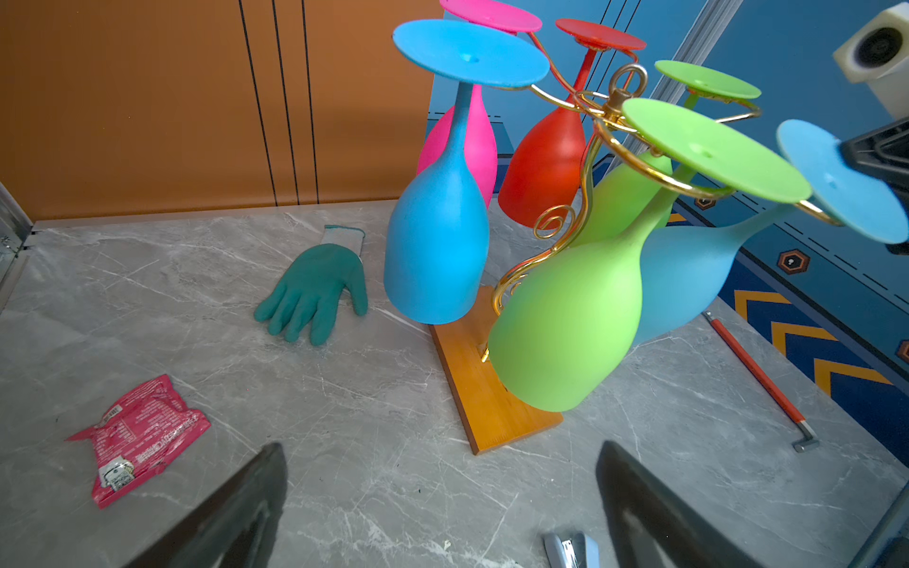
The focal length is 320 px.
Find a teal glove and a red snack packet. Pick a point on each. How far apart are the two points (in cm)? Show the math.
Teal glove: pixel (326, 270), depth ~ 46.6 cm
Red snack packet: pixel (147, 429), depth ~ 30.2 cm
Offset in the image plane ~ 18.1 cm
Depth offset = 46.6 - 30.2 = 16.4 cm
Distance = sqrt(offset in the image plane**2 + depth offset**2) = sqrt(18.1**2 + 16.4**2) = 24.4 cm
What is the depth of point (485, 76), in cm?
14.0
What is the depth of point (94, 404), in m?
0.319
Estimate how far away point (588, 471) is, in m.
0.379
